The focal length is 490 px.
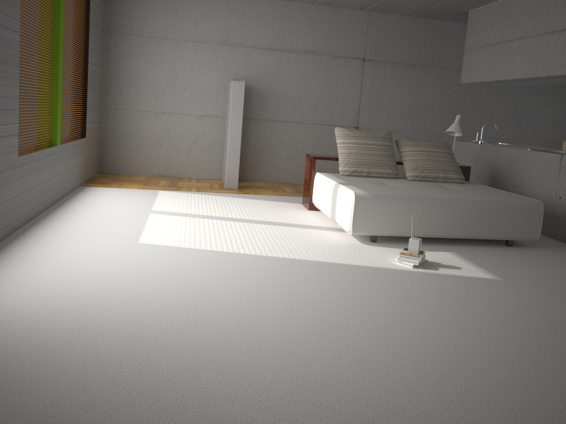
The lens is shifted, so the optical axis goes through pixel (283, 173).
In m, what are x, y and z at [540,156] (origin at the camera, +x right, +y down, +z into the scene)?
(3.26, -0.21, 6.20)

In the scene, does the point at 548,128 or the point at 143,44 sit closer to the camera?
the point at 143,44

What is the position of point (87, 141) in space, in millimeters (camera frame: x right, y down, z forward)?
(-2865, -468, 7164)

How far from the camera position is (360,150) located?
20.3 feet

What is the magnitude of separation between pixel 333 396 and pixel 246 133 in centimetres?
664

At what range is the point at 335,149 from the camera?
8854 millimetres

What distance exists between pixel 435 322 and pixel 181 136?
611cm

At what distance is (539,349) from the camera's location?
111 inches

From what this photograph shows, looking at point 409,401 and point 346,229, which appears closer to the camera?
point 409,401

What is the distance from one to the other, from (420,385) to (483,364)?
1.58 feet

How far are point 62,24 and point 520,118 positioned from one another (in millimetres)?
8125

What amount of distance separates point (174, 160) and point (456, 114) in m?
5.25

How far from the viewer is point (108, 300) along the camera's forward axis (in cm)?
302

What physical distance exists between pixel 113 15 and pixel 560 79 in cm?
668

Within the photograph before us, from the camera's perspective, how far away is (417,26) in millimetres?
8820

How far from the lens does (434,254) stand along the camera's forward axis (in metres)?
4.71

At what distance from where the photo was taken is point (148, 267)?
3687 mm

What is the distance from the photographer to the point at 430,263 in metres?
4.39

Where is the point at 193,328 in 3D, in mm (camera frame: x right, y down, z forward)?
(-499, 870, 2734)

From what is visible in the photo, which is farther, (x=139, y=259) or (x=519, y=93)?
(x=519, y=93)

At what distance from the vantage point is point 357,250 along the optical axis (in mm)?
4623

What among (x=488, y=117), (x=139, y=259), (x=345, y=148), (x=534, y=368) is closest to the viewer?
(x=534, y=368)

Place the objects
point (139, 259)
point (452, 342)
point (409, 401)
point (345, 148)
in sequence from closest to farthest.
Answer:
1. point (409, 401)
2. point (452, 342)
3. point (139, 259)
4. point (345, 148)
